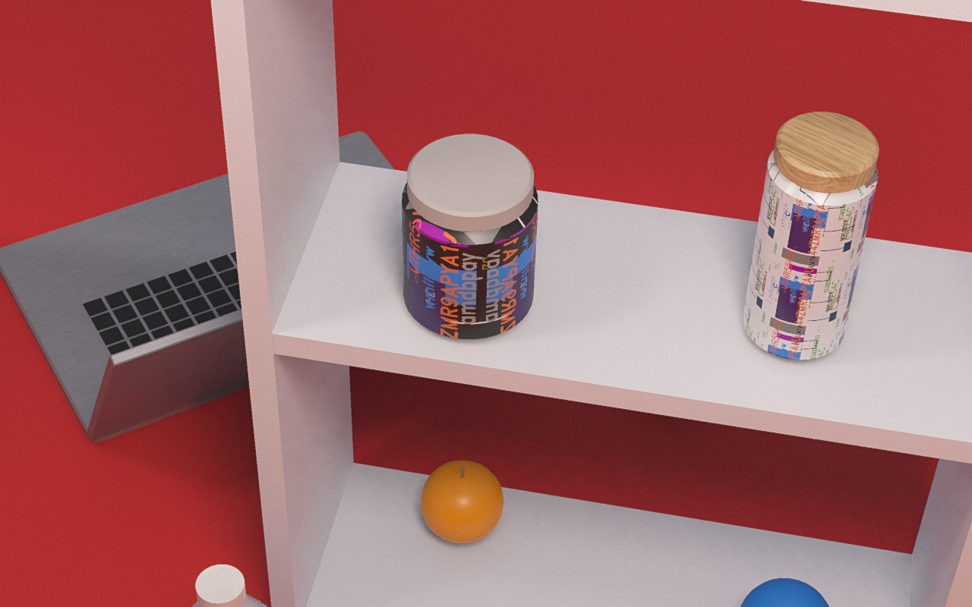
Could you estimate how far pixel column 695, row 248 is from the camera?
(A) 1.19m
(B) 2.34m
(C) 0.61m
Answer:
A
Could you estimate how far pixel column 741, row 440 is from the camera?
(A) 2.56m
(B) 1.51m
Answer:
B
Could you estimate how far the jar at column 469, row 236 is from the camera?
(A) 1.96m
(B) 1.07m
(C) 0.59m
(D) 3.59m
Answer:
B
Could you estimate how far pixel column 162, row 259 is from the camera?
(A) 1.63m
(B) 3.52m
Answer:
A
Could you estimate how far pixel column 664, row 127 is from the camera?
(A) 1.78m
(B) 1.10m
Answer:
A
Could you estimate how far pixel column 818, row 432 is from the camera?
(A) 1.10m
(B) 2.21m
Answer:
A
